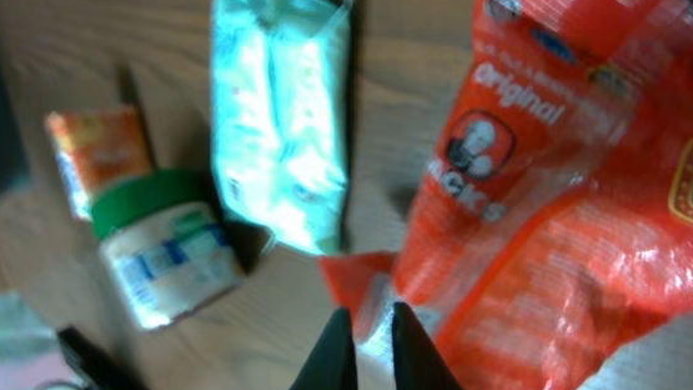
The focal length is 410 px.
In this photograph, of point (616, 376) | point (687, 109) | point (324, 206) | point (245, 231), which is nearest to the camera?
point (687, 109)

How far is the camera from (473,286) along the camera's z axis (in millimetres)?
119

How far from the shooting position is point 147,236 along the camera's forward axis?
0.760 ft

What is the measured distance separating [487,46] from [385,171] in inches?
3.36

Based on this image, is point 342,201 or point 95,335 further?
point 95,335

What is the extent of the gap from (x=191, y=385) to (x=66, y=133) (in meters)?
0.270

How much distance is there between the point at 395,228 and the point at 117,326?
453 mm

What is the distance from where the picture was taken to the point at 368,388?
0.778 ft

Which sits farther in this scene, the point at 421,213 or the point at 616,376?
the point at 616,376

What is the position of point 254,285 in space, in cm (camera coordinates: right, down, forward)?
(-6.2, 6.2, 28.0)

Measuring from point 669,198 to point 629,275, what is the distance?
0.026 metres

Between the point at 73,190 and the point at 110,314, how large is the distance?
10.91 inches

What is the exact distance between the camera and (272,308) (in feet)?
0.898

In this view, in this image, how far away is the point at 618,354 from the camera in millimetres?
142

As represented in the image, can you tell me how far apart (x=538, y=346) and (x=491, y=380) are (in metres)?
0.020

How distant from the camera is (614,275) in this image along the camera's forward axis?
112mm

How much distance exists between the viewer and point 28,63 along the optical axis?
1.366ft

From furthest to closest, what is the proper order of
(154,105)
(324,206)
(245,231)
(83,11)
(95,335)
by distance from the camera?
(95,335)
(83,11)
(154,105)
(245,231)
(324,206)

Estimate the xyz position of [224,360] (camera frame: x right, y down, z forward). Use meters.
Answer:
(-0.102, 0.139, 0.345)

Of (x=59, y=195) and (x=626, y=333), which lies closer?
(x=626, y=333)

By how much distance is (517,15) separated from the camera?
10.2cm

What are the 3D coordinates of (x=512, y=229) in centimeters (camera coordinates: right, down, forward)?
(4.7, 1.0, 11.2)

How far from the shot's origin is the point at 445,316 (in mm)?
123
